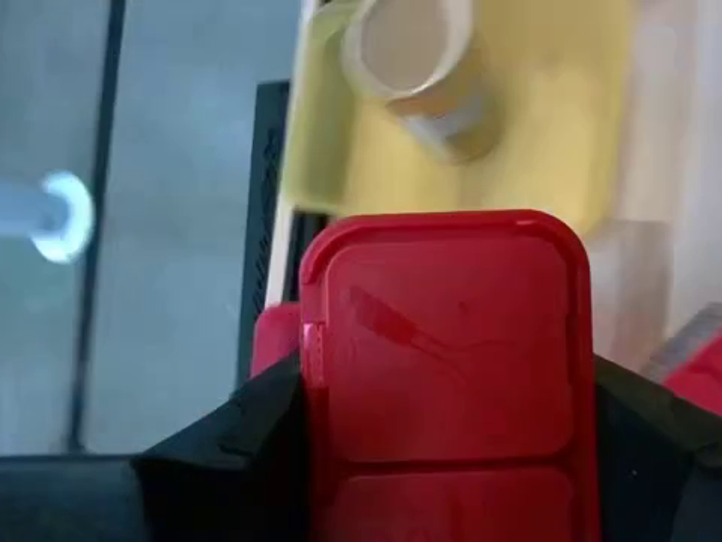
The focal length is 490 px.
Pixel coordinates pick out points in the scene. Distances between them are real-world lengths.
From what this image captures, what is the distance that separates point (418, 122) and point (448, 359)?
21.2 cm

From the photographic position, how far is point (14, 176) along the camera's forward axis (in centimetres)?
188.4

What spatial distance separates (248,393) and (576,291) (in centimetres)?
5.5

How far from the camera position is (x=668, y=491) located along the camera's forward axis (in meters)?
0.06

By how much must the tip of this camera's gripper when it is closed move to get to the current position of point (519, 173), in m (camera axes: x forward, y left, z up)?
(0.199, -0.086, 0.083)

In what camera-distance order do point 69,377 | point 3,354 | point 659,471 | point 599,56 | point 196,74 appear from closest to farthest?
point 659,471, point 599,56, point 196,74, point 69,377, point 3,354

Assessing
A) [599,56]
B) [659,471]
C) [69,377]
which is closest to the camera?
[659,471]

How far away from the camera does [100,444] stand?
1.63 metres

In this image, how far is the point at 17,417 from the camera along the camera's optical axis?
180.3cm

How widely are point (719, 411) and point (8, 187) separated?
190.2 centimetres

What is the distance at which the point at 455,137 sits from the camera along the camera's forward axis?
287 mm

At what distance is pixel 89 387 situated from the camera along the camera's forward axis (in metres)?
1.67

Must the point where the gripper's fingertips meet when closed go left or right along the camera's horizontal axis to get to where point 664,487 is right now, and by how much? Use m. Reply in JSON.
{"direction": "right", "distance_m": 0.022}

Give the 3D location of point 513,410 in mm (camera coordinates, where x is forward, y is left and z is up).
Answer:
(75, -24, -22)

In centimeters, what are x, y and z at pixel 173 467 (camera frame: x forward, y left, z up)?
(4.1, 1.6, -1.6)

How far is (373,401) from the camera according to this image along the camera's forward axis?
0.255 feet

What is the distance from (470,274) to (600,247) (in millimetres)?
245

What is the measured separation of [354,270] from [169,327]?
1.58 meters

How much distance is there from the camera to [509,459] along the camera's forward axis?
7.5 centimetres

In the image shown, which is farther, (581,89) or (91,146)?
(91,146)

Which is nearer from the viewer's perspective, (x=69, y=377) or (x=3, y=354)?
(x=69, y=377)

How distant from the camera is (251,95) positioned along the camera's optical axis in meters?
1.45

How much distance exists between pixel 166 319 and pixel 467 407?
160.0 centimetres

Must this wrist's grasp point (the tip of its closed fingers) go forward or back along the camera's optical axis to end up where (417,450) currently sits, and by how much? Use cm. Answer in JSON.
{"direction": "back", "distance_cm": 3.2}

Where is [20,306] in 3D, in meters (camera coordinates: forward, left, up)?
(1.831, 1.236, -0.129)

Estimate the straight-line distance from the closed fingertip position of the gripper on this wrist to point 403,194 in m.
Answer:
0.24

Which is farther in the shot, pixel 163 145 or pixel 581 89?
pixel 163 145
